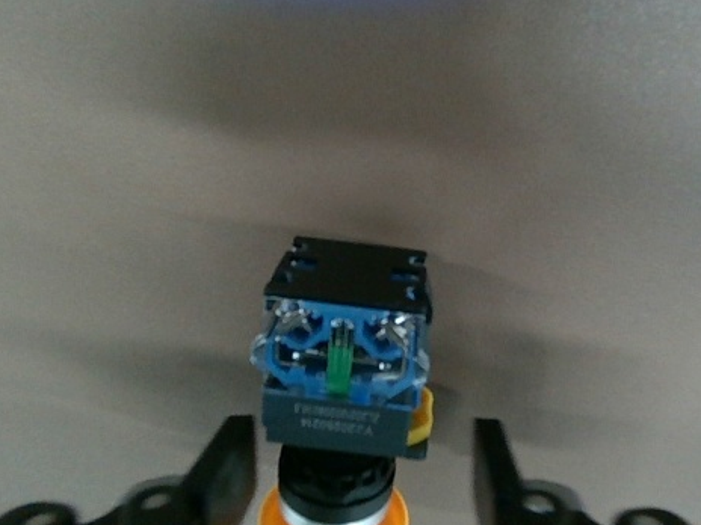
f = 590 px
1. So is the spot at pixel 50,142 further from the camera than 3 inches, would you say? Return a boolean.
true
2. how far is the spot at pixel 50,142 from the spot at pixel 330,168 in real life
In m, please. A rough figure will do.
0.06
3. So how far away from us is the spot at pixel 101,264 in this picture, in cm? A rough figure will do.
15
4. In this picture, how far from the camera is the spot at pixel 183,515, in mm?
119
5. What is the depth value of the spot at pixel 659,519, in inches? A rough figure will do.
4
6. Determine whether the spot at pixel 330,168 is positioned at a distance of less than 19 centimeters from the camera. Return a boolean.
true
